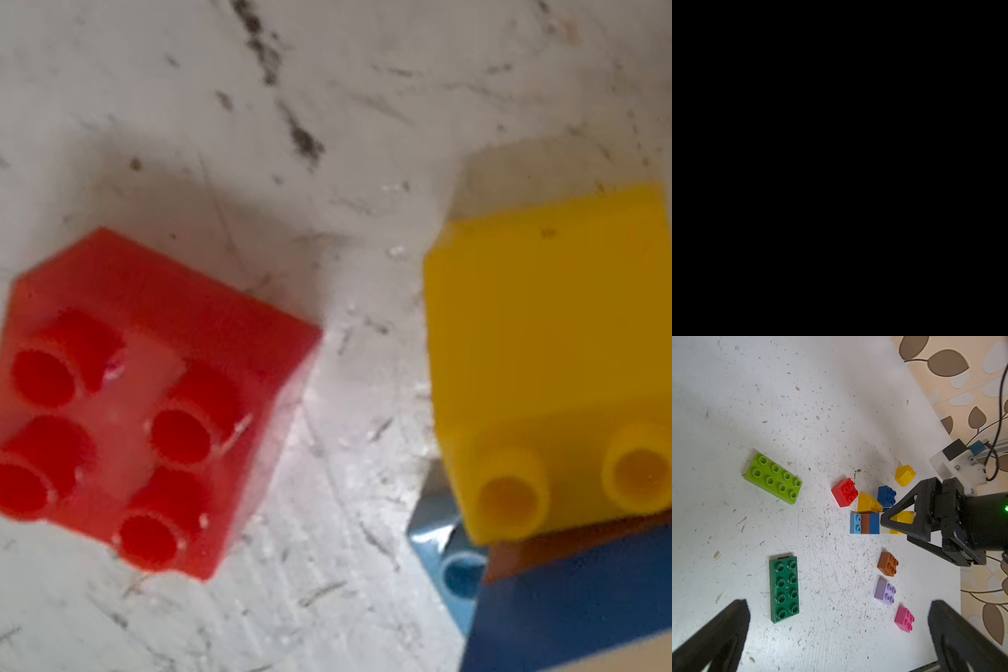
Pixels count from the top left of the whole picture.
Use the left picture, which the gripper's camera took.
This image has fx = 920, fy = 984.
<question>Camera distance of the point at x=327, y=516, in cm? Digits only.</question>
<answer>15.8</answer>
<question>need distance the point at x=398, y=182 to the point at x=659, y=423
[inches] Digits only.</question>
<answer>2.0</answer>
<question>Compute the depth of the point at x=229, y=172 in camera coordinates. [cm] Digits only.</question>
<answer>14.2</answer>
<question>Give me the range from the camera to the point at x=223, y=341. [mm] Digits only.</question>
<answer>136</answer>
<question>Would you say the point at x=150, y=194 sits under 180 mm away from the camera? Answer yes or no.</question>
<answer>yes</answer>
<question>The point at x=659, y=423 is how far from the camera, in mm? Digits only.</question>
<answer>106</answer>
